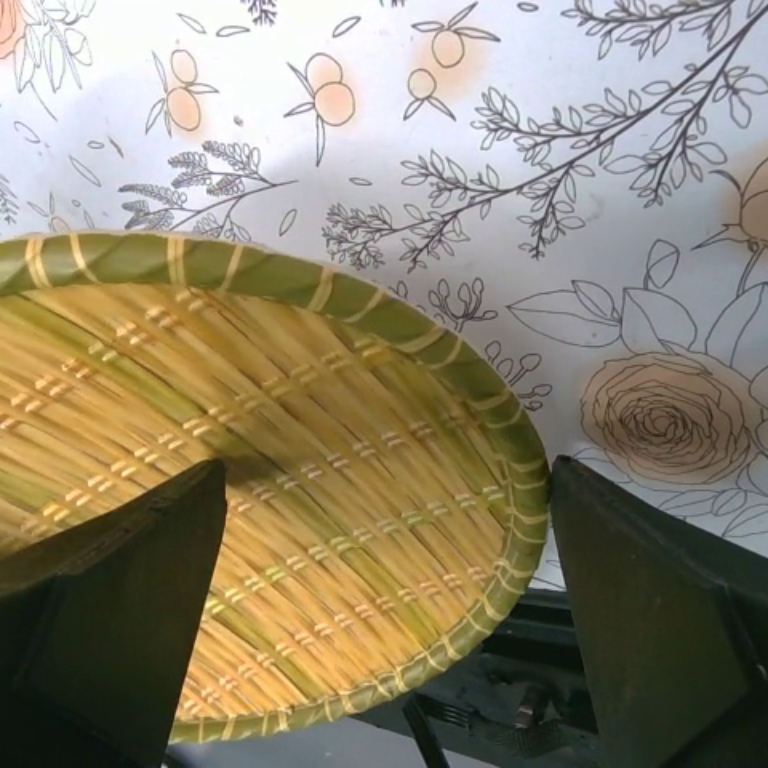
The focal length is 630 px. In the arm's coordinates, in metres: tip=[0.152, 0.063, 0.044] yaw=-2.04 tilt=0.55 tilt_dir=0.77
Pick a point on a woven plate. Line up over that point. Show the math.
Woven plate: at (63, 372)
Going straight down, the gripper lands at: (386, 472)
Gap right in the image ≈ -0.050 m
Gap up in the image ≈ 0.036 m
Image right, in the arm's axes = (cos(yaw), sin(yaw)) = (cos(-2.04), sin(-2.04)) = (-0.452, -0.892)
Image up, in the arm's axes = (-sin(yaw), cos(yaw)) = (0.892, -0.452)
Move = gap right × image right + gap up × image up = -0.050 × (-0.452, -0.892) + 0.036 × (0.892, -0.452) = (0.055, 0.028) m
New position = tip + move = (0.152, 0.063) + (0.055, 0.028) = (0.207, 0.091) m
Distance to move = √(0.055² + 0.028²) = 0.062 m
Lined up before the move (within 0.02 m)? 0.062 ≥ 0.02, so no
